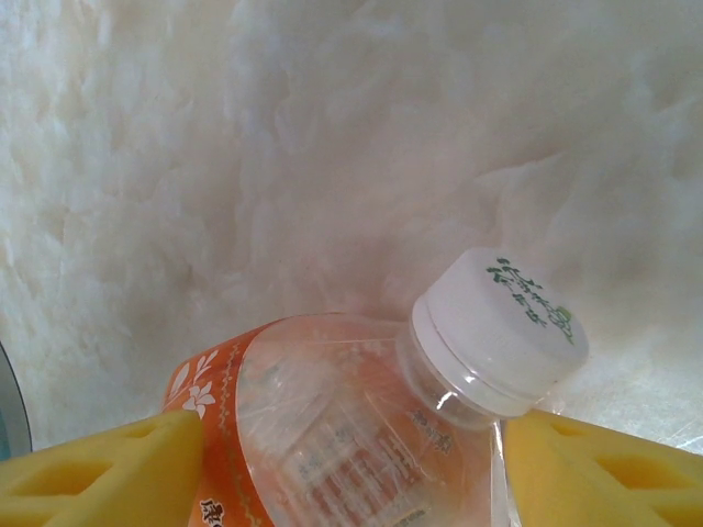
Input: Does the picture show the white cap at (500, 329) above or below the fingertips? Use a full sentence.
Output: The white cap at (500, 329) appears above the fingertips in the picture.
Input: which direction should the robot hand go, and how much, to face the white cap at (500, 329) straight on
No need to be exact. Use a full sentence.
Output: The horizontal and vertical correction to target the white cap at (500, 329) is 3 centimeters right and 3 centimeters up.
